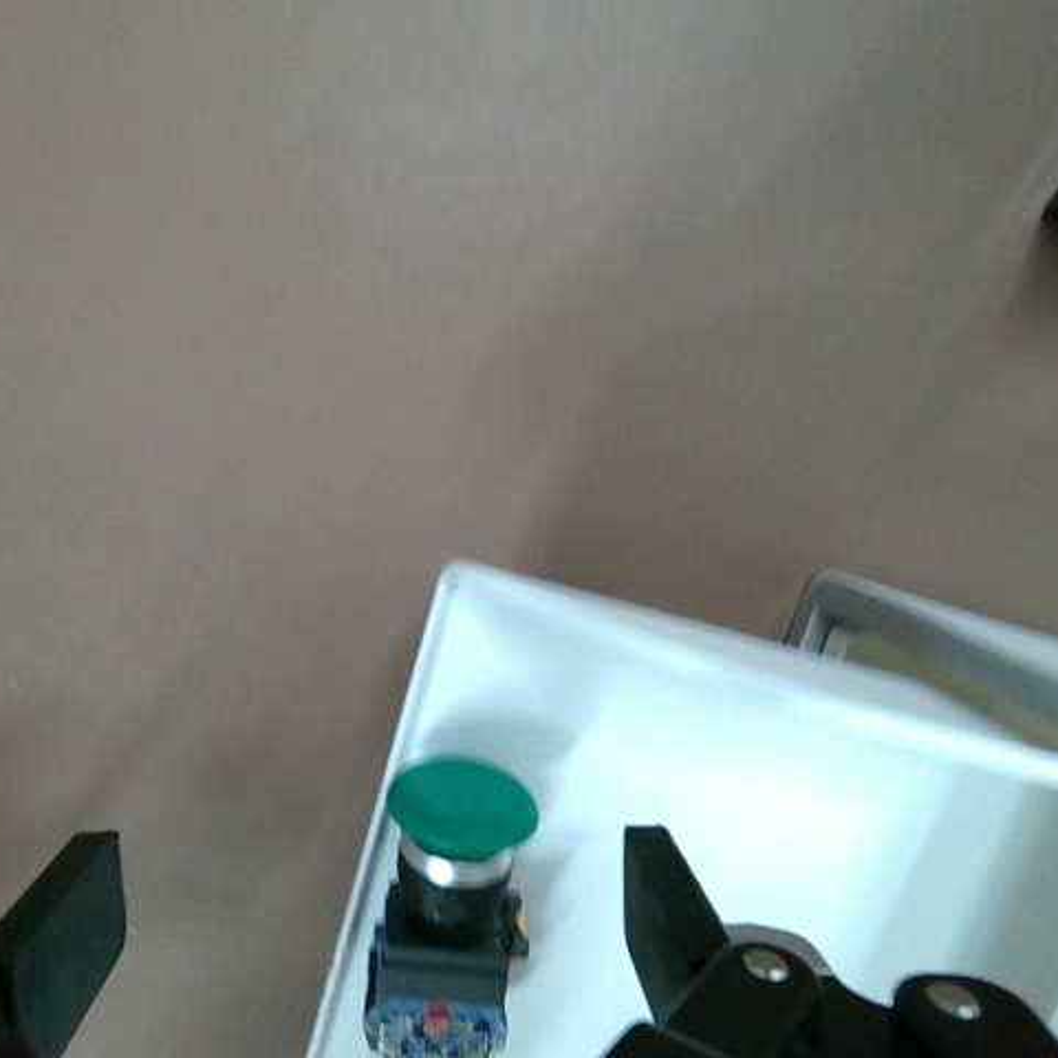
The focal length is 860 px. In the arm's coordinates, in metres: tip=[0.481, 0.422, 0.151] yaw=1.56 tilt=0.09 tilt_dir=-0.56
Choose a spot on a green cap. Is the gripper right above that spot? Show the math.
Green cap: pixel (459, 805)
Where the gripper would land: (414, 615)
Offset right in the picture: about 0.017 m
Offset up in the picture: about -0.018 m
Picture right, in the arm's axes = (cos(yaw), sin(yaw)) = (cos(1.56), sin(1.56)) = (0.011, 1.000)
Picture up, in the arm's axes = (-sin(yaw), cos(yaw)) = (-1.000, 0.011)
Move = offset right * picture right + offset up * picture up = 0.017 * (0.011, 1.000) + (-0.018) * (-1.000, 0.011) = (0.018, 0.017) m
Target = tip + move = (0.481, 0.422) + (0.018, 0.017) = (0.499, 0.439) m
Length of the move = sqrt(0.018^2 + 0.017^2) = 0.025 m
Lined up (within 0.02 m)? 0.025 >= 0.02, so no
